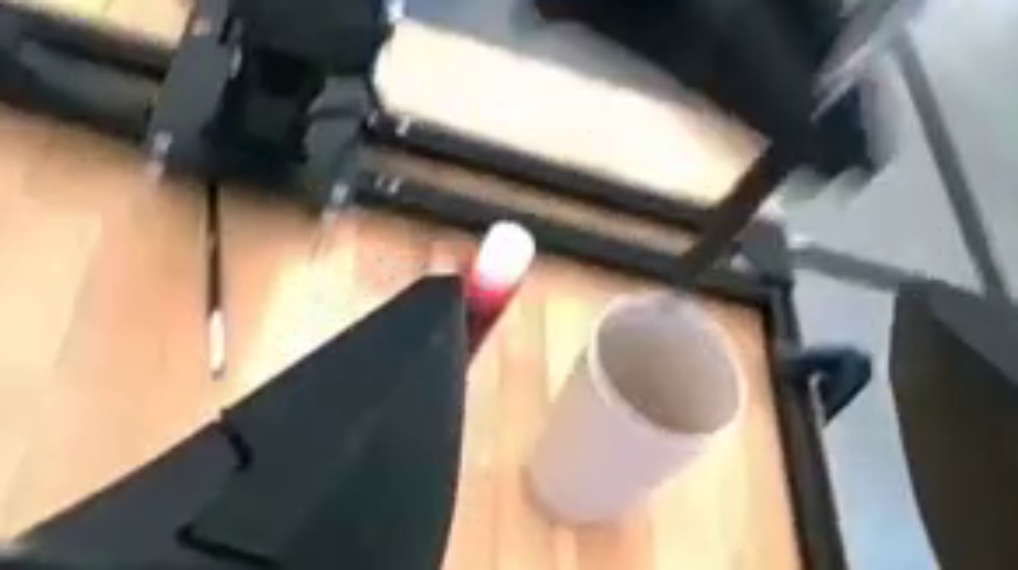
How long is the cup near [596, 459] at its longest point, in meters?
I'd guess 0.138 m.
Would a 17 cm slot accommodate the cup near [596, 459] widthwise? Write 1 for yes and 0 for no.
1
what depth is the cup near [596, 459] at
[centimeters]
Depth: 57.3 cm.
